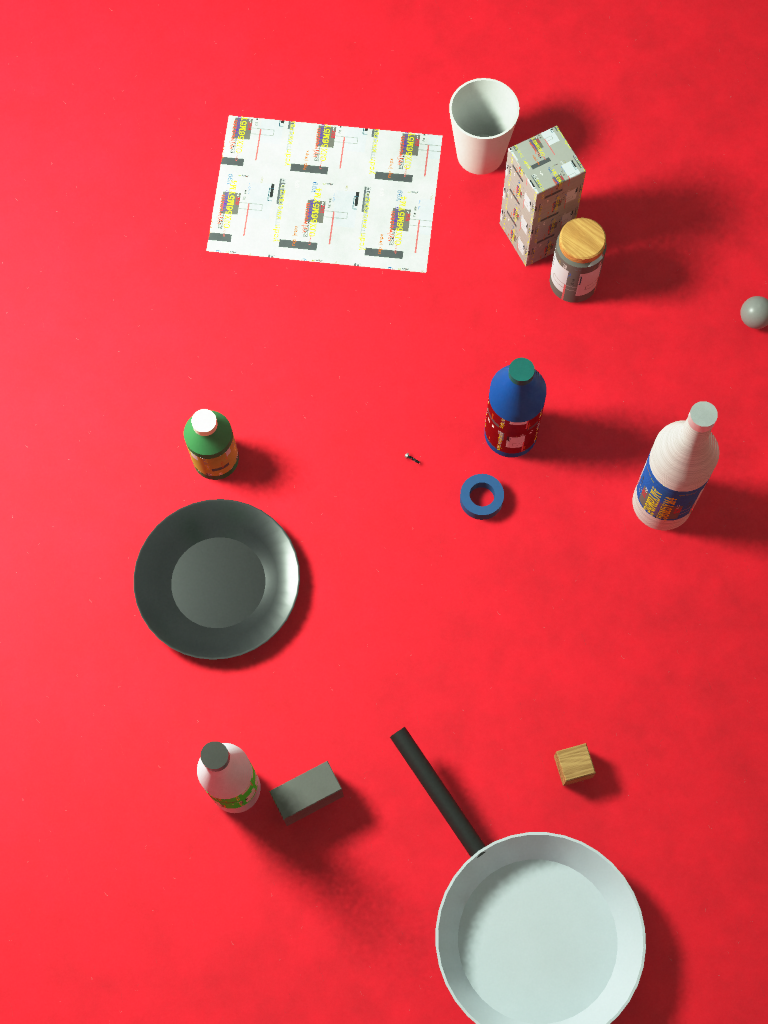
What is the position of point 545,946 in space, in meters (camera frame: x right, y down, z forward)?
(0.188, 0.506, 1.888)

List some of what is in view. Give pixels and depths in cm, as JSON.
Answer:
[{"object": "cup", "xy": [483, 118], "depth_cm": 219.7}, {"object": "bottle", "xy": [211, 444], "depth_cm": 198.2}]

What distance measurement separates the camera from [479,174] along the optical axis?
2.21 metres

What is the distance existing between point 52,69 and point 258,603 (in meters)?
0.83

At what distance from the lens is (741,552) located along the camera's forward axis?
203.9 centimetres

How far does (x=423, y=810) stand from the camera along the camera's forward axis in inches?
76.48

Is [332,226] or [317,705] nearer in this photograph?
[317,705]

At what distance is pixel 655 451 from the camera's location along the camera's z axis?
1.88 metres

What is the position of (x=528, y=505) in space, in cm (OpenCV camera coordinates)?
(18.4, -0.8, 206.2)

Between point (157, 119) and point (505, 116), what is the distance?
482 millimetres

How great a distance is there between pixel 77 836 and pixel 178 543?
37.9 centimetres

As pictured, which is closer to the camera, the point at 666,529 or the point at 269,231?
the point at 666,529

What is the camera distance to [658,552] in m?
2.04

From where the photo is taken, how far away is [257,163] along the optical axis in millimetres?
2221

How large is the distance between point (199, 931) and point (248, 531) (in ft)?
1.61

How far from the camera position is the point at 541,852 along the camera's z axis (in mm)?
1910

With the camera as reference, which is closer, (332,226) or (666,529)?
(666,529)

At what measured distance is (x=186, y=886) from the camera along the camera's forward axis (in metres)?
1.92
